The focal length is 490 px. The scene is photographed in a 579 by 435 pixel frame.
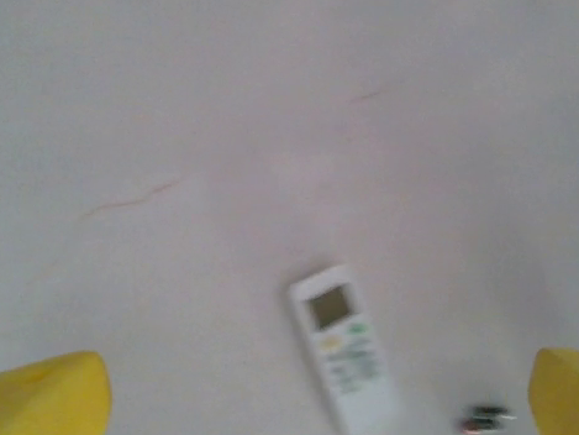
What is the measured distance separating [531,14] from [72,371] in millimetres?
634

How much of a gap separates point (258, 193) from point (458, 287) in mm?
212

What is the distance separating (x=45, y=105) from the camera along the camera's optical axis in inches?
13.23

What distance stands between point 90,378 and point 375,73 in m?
0.413

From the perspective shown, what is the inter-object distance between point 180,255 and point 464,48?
1.206 feet

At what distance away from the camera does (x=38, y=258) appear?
1.058 feet

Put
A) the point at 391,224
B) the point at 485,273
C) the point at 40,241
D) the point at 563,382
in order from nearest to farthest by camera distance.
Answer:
the point at 563,382, the point at 40,241, the point at 391,224, the point at 485,273

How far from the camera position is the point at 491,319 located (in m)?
0.464

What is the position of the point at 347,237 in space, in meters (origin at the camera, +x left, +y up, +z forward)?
(-0.050, -0.017, 0.414)

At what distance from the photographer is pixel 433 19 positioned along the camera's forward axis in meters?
0.491

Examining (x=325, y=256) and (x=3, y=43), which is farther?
(x=325, y=256)

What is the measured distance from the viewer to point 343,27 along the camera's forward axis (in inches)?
17.49

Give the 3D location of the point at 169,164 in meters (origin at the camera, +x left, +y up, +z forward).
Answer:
(0.089, 0.039, 0.364)

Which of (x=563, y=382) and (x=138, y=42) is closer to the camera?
(x=563, y=382)

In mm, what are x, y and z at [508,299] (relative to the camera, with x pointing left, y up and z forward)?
(-217, -81, 475)

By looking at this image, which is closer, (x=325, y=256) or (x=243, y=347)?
(x=243, y=347)

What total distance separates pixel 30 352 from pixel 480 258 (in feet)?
1.264

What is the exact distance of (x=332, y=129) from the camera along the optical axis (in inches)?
16.68

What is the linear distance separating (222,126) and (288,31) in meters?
0.111

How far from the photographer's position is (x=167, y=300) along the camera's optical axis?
0.350m

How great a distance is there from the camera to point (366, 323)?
1.285ft

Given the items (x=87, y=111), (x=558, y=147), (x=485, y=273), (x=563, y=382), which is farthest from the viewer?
(x=558, y=147)

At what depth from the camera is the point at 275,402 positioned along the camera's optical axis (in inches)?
14.58
